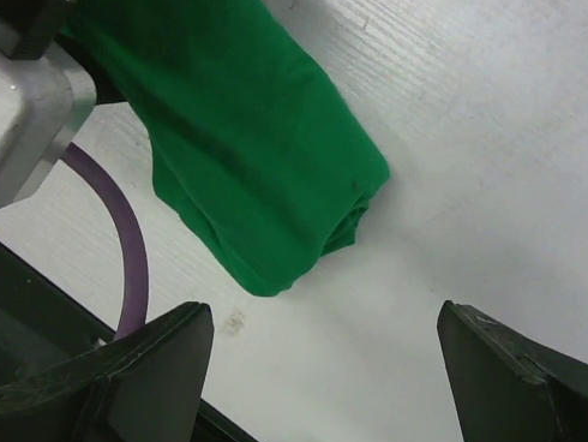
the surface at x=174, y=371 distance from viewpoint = 11.6 cm
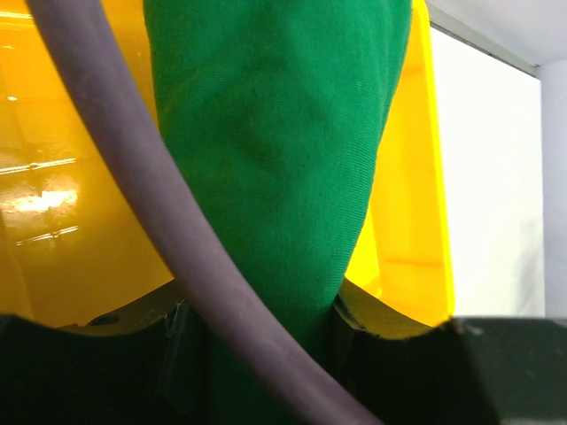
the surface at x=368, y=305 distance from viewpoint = 9.1 cm
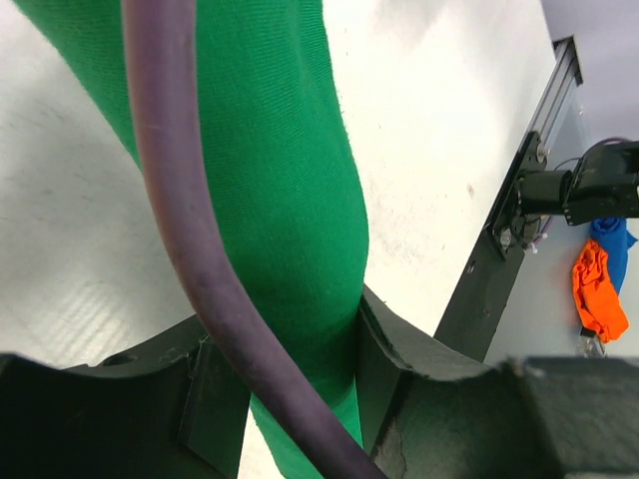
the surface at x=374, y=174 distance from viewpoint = 36.2 cm
